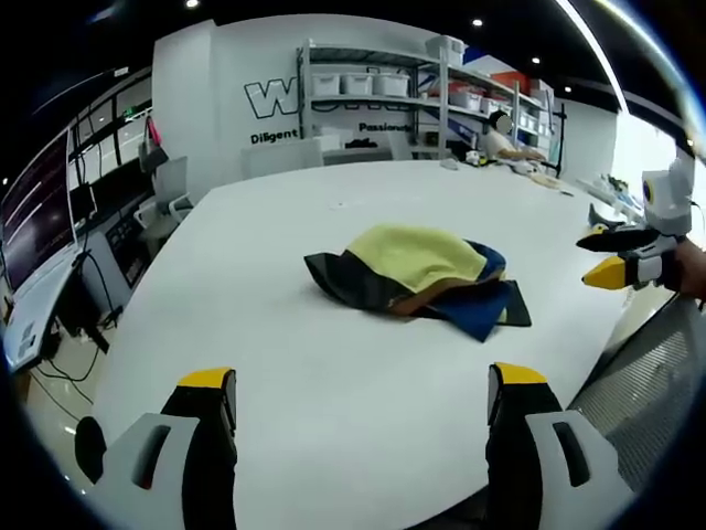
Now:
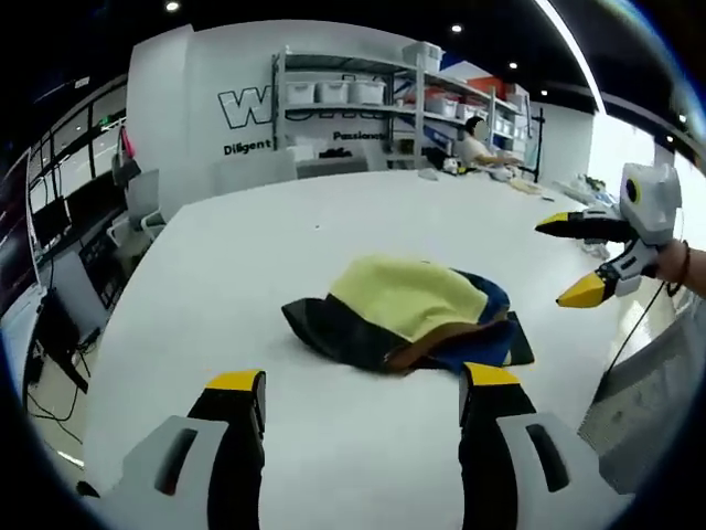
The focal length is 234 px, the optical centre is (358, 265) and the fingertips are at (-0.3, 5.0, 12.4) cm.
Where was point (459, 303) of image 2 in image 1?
[459, 263]
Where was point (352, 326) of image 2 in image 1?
[364, 277]
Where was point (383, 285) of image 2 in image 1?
[393, 245]
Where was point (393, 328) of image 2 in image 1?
[399, 280]
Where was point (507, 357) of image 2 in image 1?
[503, 314]
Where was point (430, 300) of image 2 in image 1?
[434, 259]
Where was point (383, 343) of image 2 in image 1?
[389, 291]
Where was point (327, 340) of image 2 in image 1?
[341, 287]
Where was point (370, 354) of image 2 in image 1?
[377, 300]
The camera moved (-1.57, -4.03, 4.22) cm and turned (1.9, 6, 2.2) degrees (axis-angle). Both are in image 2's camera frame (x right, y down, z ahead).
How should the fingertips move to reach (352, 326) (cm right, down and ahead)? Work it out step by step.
Same point in image 1: (364, 277)
Lens distortion: small
Without the rotation = (364, 277) rotated by (-1.9, -6, -2.2) degrees = (340, 285)
Disparity in y = 285 - 326 = -41 px
Pixels from centre = 285 - 265 = 20 px
Depth = (focal length · move down - pixels from centre · move ahead) / disparity = (234 · (-4.03) - 20 · 4.22) / (-41) = (-943.02 - 84.4) / (-41) = -1027.42 / (-41) = 25.1 cm
Right of the camera ≈ -0.6 cm
Down from the camera ≈ 6.7 cm
Offset = (right, down, depth) - fingertips = (-0.6, 6.7, 25.1) - (-0.3, 5.0, 12.4) = (-0.3, 1.7, 12.7) cm
If I closed now, would that point be between the fingertips? no
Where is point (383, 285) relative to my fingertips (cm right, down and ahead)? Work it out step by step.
Same point in image 1: (393, 245)
Lens distortion: small
Without the rotation = (393, 245) rotated by (-1.9, -6, -2.2) degrees = (368, 252)
Disparity in y = 252 - 285 = -33 px
Pixels from centre = 252 - 265 = -13 px
Depth = (focal length · move down - pixels from centre · move ahead) / disparity = (234 · (-4.03) - (-13) · 4.22) / (-33) = (-943.02 - (-54.86)) / (-33) = -888.16 / (-33) = 26.9 cm
Right of the camera = (x - centre x) · depth / focal length = (383 - 358) · 26.9 / 234 = 2.9 cm
Down from the camera = (y - centre y) · depth / focal length = (285 - 265) · 26.9 / 234 = 2.3 cm
Offset = (right, down, depth) - fingertips = (2.9, 2.3, 26.9) - (-0.3, 5.0, 12.4) = (3.2, -2.7, 14.5) cm
If I closed now, would that point be between the fingertips? no
